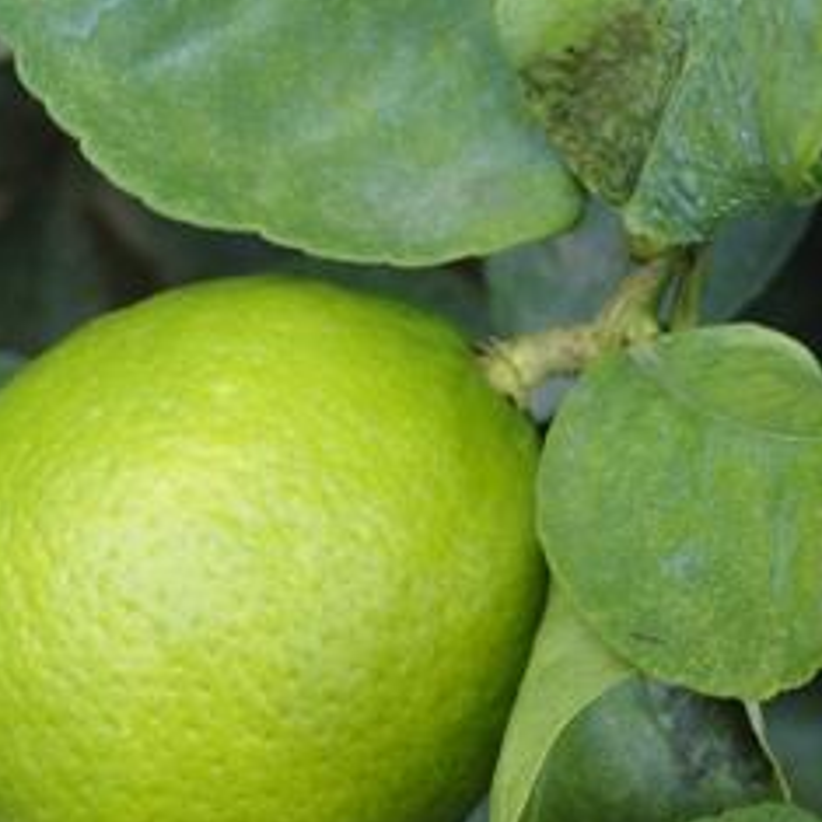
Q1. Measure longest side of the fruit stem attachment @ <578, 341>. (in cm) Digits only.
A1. 2.0

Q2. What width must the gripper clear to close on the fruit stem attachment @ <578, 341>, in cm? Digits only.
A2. 0.4

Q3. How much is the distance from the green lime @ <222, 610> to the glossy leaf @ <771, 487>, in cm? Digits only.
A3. 5.0

